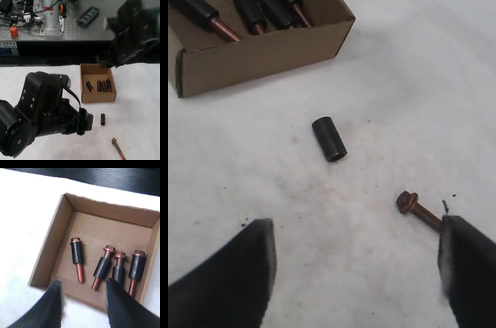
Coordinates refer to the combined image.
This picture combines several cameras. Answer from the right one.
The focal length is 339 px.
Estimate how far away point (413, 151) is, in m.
0.323
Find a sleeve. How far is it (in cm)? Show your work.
Pixel: (329, 139)
Edges: (319, 118), (339, 160)
Size in the image = sqrt((339 - 319)^2 + (160 - 118)^2) = 47 px
Physical size ≈ 3.8 cm
Depth = focal length * physical size / size in the image = 339 * 3.8 / 47 = 27.4 cm
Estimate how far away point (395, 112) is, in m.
0.340
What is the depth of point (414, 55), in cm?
40.2
